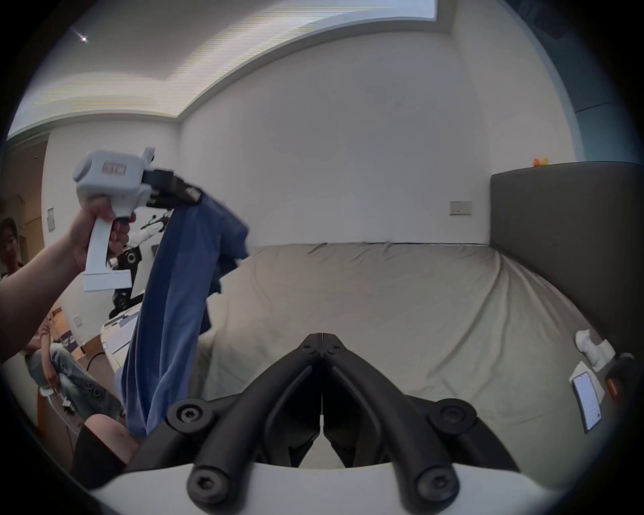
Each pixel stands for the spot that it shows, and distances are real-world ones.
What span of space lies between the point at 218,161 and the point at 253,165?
0.510 m

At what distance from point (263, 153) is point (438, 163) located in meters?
1.415

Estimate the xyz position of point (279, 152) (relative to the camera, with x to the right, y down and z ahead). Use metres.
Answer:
(-0.353, -0.893, 1.426)

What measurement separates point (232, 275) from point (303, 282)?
1.580 ft

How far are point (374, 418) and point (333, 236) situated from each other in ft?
4.828

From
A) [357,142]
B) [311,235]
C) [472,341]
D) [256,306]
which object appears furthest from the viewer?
[311,235]

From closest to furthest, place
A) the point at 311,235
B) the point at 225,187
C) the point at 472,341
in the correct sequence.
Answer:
the point at 472,341 < the point at 311,235 < the point at 225,187

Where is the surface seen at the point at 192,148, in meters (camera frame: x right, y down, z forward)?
(-1.601, -1.358, 1.740)

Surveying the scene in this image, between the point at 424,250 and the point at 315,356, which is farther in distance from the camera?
the point at 424,250

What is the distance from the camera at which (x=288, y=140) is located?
4.490ft

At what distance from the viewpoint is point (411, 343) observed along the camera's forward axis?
407mm

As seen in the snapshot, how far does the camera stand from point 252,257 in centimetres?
139.3

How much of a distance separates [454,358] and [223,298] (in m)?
0.856

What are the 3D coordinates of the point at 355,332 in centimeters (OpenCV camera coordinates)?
(9.2, 20.1, 48.9)

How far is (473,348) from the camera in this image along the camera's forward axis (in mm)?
325

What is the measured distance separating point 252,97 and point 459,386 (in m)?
2.294

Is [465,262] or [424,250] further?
[424,250]

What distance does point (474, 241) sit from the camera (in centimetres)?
111.8

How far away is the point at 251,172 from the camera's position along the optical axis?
5.164 ft

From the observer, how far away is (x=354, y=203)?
1363 mm

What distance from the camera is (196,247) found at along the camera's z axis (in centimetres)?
29.1

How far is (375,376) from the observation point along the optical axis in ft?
0.217
